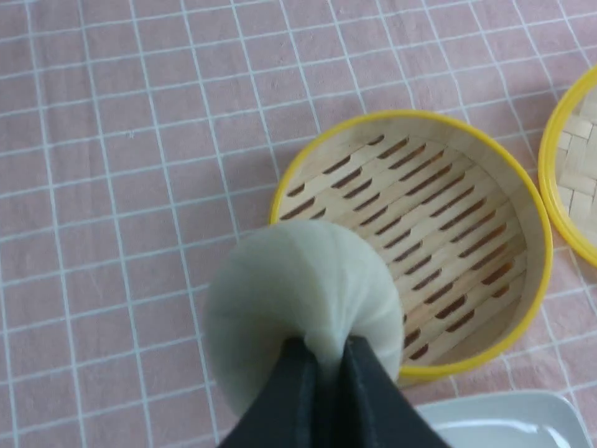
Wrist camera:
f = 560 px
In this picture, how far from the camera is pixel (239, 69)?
53.9 centimeters
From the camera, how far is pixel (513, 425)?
43.6 centimeters
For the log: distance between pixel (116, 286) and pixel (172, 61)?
22.1 centimeters
